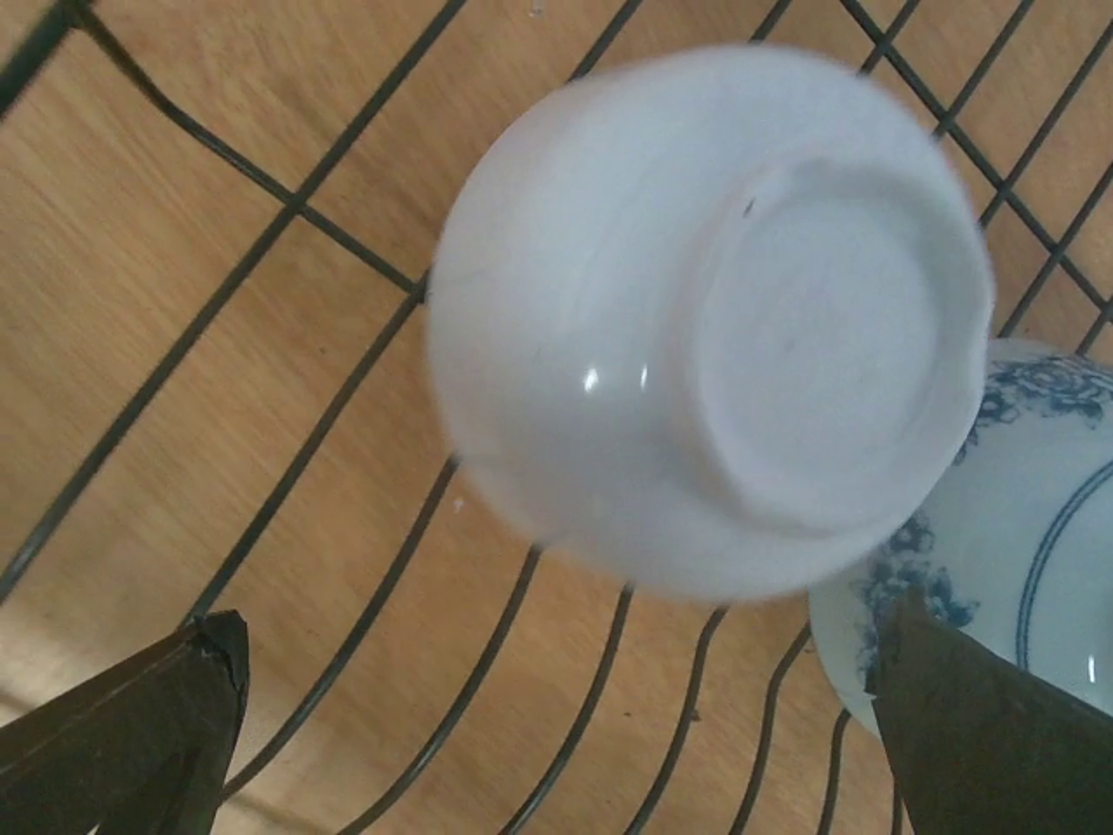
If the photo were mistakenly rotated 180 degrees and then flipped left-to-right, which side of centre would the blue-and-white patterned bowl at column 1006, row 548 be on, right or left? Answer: Right
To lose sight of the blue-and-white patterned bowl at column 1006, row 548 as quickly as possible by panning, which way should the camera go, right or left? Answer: Left
